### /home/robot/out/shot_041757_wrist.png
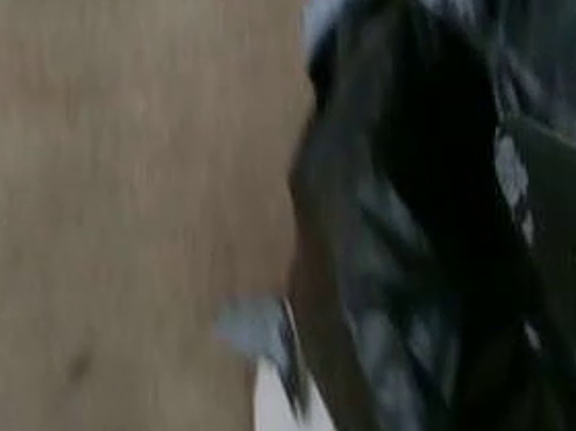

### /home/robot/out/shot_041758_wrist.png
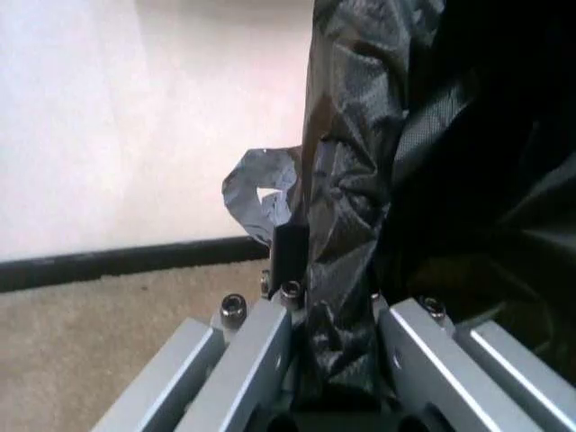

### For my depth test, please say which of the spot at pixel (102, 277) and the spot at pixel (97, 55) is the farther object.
Of the spot at pixel (102, 277) and the spot at pixel (97, 55), the one with the larger depth is the spot at pixel (102, 277).

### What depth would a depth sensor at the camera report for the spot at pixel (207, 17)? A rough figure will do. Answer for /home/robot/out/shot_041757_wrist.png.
The depth of the spot at pixel (207, 17) is 59 cm.

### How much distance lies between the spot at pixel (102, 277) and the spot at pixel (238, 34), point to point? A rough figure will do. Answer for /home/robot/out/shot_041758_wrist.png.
The straight-line distance between the spot at pixel (102, 277) and the spot at pixel (238, 34) is 43 cm.

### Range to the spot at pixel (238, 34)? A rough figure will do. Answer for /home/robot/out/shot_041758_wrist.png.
Along the camera's viewing axis, the spot at pixel (238, 34) is 40 cm out.

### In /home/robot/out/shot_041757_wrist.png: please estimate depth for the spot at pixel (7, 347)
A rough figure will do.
Looking through the camera, the spot at pixel (7, 347) is about 46 cm away.

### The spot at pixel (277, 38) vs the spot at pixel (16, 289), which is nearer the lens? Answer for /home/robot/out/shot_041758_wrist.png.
Comparing the spot at pixel (277, 38) and the spot at pixel (16, 289), the smaller distance from the camera belongs to the spot at pixel (277, 38).

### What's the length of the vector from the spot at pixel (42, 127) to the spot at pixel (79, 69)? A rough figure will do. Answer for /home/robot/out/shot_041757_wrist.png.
A string stretched from the spot at pixel (42, 127) to the spot at pixel (79, 69) would measure 5 cm.

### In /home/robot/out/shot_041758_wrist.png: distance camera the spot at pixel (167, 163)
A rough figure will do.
Seen from the camera, the spot at pixel (167, 163) lies at a depth of 48 cm.

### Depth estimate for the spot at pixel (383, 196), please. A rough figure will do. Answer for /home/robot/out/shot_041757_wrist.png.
The image puts the spot at pixel (383, 196) at a depth of 25 cm.

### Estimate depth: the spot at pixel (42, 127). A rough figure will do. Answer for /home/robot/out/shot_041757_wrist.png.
The camera's distance to the spot at pixel (42, 127) comes out to 52 cm.

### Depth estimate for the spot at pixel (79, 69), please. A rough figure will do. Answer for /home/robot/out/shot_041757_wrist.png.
The spot at pixel (79, 69) is at a depth of 54 cm.

